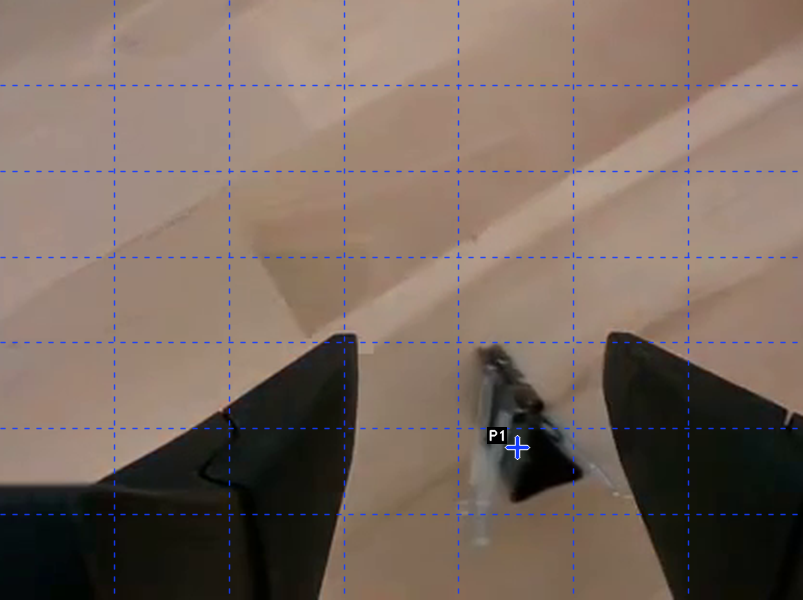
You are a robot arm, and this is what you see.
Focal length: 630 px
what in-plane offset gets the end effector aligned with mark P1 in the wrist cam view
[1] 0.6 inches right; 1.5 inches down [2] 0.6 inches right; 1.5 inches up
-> [1] 0.6 inches right; 1.5 inches down
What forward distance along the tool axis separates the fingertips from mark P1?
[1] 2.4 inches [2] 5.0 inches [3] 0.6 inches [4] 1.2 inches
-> [4] 1.2 inches
